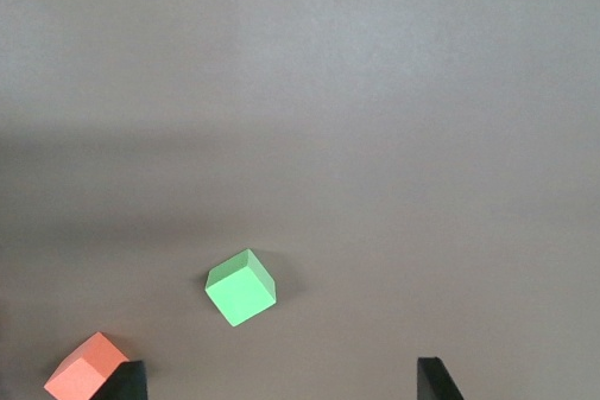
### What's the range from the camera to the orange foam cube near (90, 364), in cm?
Approximately 54.2 centimeters.

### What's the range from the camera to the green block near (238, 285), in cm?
Approximately 53.4 centimeters.

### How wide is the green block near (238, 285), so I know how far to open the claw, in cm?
It's about 7.4 centimeters across.

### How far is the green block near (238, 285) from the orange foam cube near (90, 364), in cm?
It comes to 20.2 centimeters.

